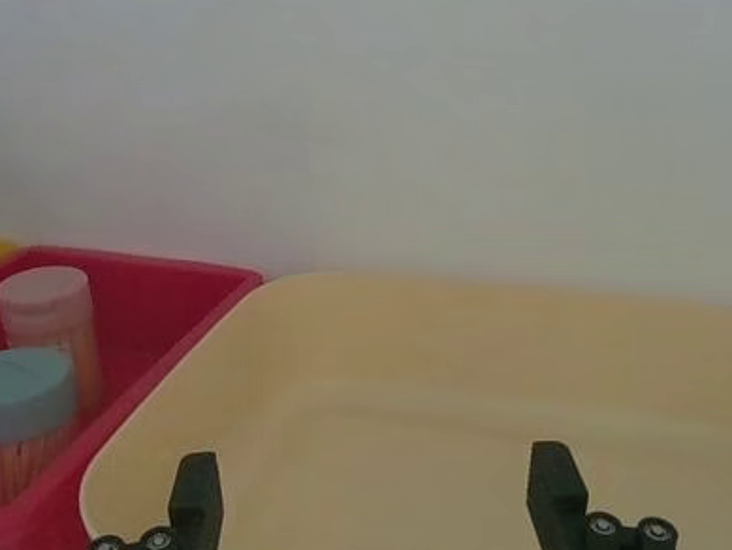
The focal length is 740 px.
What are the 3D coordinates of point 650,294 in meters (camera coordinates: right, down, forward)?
(0.158, 0.011, 0.416)

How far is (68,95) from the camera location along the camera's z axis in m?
0.459

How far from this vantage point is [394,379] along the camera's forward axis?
447 millimetres

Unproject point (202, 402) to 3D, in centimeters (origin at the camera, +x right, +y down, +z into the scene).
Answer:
(-7.9, 6.2, 35.5)

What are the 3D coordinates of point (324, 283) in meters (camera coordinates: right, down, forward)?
(-0.025, 0.005, 0.438)

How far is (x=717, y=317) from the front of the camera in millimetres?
400

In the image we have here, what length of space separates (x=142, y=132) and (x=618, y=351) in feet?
1.020

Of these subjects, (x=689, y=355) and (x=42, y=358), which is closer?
(x=42, y=358)

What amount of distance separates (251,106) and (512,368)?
21.6 cm

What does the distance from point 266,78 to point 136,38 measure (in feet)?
0.272

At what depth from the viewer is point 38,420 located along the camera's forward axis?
30.6cm

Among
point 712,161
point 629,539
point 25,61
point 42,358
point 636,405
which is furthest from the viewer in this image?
point 25,61

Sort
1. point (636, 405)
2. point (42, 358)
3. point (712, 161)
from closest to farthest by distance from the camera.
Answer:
point (42, 358)
point (712, 161)
point (636, 405)

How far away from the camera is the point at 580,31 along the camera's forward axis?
374 millimetres

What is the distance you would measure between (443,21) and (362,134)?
0.075 m

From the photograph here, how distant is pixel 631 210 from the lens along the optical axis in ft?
1.323

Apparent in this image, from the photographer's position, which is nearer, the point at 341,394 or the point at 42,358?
the point at 42,358

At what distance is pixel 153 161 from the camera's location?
18.17 inches

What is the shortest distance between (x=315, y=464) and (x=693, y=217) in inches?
9.44

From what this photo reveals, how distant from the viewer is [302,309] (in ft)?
1.431

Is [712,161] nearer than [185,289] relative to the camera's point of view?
Yes

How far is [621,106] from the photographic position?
38.3cm

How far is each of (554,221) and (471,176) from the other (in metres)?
0.052
